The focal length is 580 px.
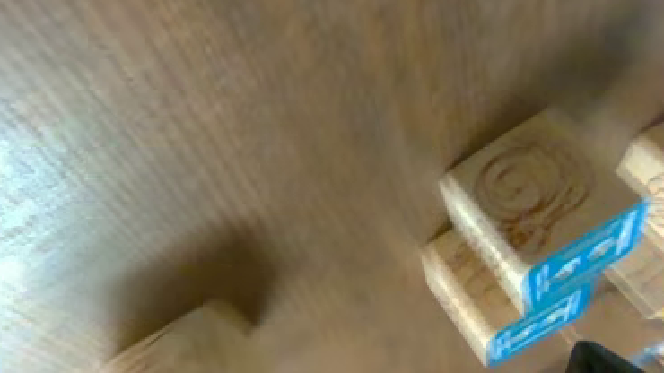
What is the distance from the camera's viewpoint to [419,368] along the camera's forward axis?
0.826 feet

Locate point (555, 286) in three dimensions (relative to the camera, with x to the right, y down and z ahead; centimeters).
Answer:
(5.2, 2.3, 14.3)

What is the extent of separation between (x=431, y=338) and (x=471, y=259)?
0.261 ft

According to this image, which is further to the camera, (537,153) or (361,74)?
(537,153)

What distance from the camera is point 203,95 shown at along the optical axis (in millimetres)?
93

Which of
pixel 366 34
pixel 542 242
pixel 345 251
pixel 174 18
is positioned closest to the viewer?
pixel 174 18

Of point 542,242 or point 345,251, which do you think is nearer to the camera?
point 542,242

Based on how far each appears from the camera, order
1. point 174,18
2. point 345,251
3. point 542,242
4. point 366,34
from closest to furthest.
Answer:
point 174,18 → point 366,34 → point 542,242 → point 345,251

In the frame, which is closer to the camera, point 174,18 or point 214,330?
point 174,18

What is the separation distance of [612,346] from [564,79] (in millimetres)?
202

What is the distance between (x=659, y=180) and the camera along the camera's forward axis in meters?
0.182

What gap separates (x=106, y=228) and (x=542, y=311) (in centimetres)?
11.0

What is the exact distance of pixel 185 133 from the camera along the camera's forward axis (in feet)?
0.316

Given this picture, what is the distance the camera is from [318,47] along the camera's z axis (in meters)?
0.097

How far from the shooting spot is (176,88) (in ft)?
0.292

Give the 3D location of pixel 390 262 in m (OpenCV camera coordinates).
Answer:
(0.016, 0.021, 0.168)

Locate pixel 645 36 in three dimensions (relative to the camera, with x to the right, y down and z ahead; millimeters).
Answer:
(72, -35, 144)

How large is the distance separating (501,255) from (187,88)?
0.081m

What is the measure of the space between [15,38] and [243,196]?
0.055 meters

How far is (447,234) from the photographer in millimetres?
168

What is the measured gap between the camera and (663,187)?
0.181 meters

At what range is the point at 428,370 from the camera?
0.259 meters

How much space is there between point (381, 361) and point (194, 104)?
0.159 m
